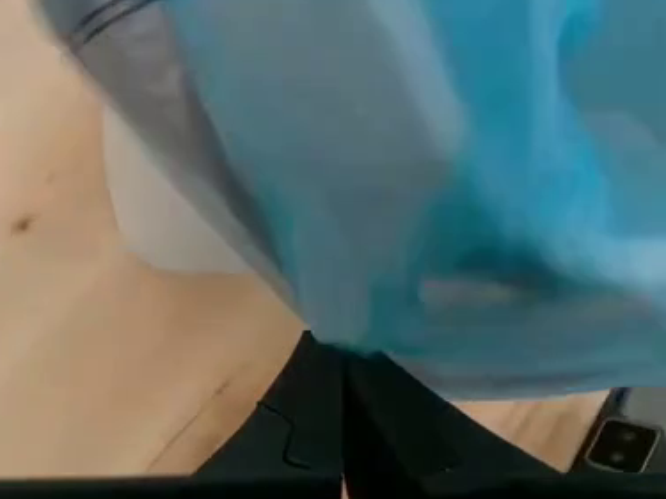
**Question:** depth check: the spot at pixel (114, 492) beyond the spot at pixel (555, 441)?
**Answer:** nope

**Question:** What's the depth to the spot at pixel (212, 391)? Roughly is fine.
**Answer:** about 33 cm

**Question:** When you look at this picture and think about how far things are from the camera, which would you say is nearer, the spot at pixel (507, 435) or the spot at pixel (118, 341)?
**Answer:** the spot at pixel (118, 341)

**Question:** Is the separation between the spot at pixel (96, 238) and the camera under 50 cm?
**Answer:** yep

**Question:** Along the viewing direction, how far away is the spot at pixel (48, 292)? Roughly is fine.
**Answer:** about 29 cm

